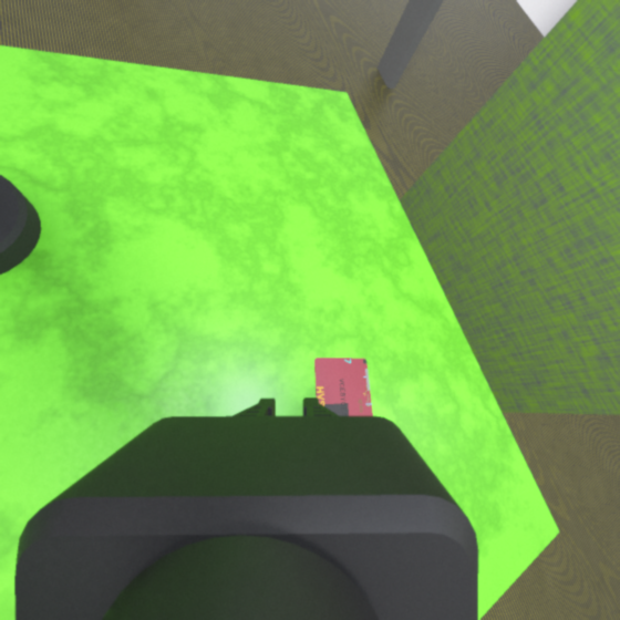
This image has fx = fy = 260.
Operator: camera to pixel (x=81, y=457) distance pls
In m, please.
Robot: Roughly 0.166 m
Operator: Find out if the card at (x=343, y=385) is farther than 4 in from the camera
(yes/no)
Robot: Yes
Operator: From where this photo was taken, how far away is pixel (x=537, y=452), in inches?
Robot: Roughly 42.2 in
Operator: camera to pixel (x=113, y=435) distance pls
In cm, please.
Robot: Roughly 17.5 cm
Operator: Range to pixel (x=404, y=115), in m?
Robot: Roughly 1.594 m
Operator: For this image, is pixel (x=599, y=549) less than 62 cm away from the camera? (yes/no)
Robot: No
